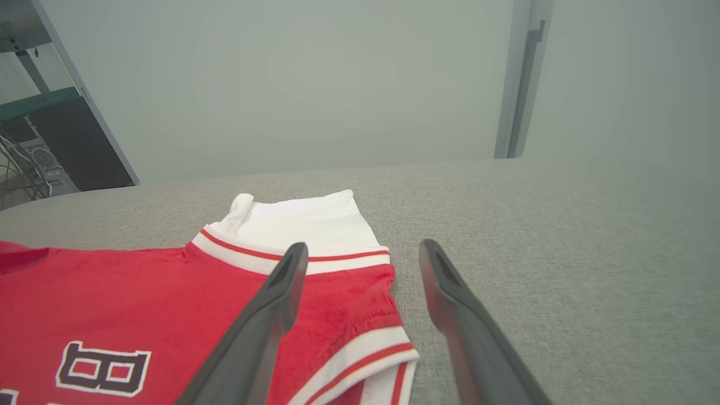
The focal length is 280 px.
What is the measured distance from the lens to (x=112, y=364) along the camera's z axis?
0.152 metres

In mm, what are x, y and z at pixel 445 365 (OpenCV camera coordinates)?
(42, 69, 135)

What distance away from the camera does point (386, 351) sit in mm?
125

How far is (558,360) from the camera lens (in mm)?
132

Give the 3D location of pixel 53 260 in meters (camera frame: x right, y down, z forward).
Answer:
(-0.284, 0.033, 0.247)

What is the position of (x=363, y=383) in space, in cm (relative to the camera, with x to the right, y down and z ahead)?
(0.2, 7.5, 13.0)

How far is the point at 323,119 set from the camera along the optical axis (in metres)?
0.629

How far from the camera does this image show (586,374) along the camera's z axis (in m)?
0.126

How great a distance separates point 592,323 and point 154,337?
249 millimetres

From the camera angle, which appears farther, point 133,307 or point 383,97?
point 383,97

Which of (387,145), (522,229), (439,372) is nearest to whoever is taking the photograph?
(439,372)

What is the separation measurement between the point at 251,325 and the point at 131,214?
1.132 feet

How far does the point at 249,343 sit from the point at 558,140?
73.7 cm

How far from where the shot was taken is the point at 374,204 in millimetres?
269

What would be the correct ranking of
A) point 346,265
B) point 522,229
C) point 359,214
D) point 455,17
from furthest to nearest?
1. point 455,17
2. point 359,214
3. point 522,229
4. point 346,265

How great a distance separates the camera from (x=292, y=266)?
0.092 meters

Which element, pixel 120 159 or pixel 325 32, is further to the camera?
pixel 120 159

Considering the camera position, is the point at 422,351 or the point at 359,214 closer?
the point at 422,351

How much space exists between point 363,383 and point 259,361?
8.2 centimetres

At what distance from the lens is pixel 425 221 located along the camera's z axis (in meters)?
0.234

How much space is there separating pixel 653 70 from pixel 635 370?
0.682 metres

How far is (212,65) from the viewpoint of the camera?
0.587 m

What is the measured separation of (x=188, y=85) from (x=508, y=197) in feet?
2.283
